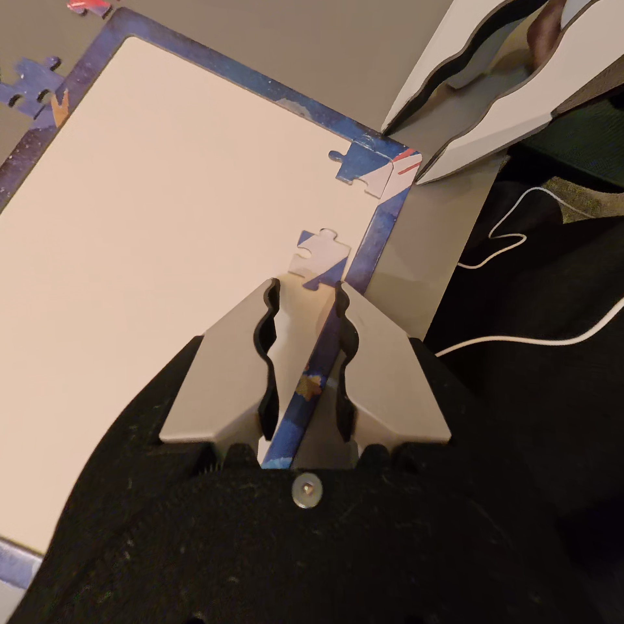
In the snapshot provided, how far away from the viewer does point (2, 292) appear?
13.9cm

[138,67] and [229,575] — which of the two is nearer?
[229,575]

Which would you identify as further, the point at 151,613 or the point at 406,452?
the point at 406,452

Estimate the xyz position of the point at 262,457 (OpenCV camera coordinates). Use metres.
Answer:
(-0.027, 0.078, 0.141)

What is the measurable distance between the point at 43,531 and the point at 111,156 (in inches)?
7.88

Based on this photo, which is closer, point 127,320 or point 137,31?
point 127,320

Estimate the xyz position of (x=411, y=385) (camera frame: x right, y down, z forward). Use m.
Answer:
(0.029, 0.022, 0.076)

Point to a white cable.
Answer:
(513, 340)

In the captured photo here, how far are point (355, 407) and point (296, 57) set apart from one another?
0.728ft

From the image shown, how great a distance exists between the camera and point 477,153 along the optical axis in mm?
144

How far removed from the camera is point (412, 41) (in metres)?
0.184

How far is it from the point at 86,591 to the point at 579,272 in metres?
0.216

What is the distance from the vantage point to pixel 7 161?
148 millimetres

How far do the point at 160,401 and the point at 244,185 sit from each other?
5.30 inches

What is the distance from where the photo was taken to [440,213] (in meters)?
0.169

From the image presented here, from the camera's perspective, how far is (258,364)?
0.272 feet

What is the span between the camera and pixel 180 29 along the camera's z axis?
0.169 metres

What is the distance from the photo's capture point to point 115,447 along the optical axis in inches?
2.39
